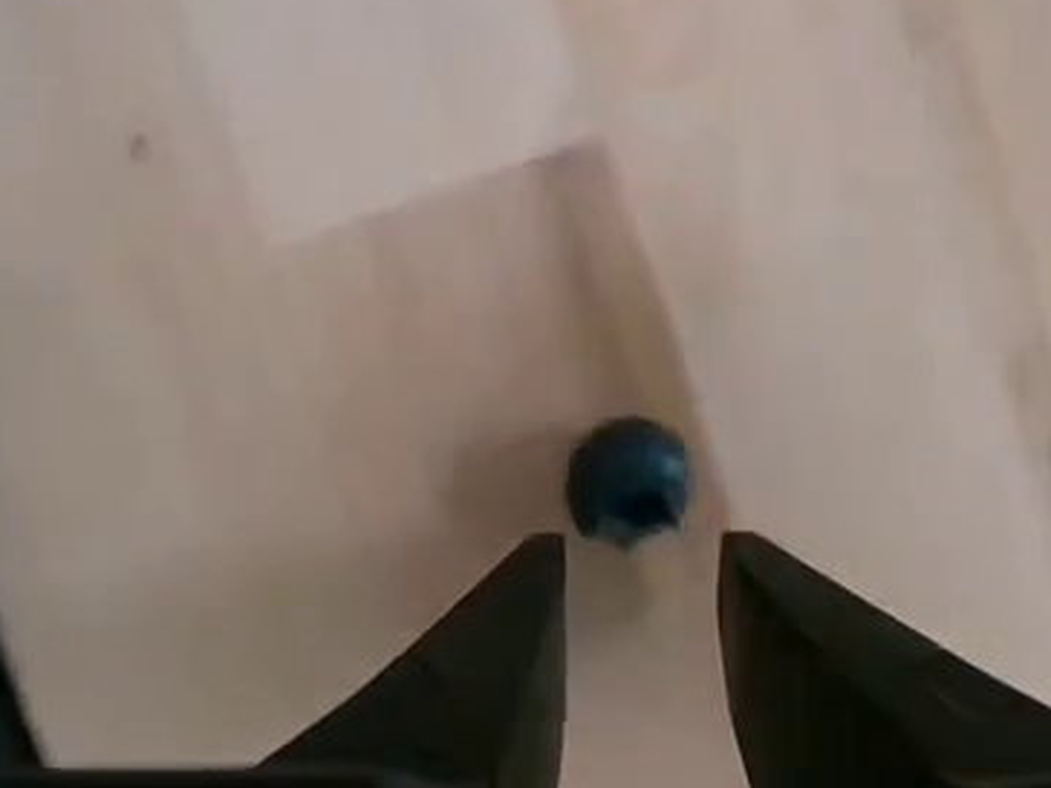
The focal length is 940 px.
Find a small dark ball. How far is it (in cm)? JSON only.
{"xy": [633, 471], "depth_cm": 10.9}
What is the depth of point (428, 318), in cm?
11.2
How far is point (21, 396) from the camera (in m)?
0.114
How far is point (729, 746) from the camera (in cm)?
11.4
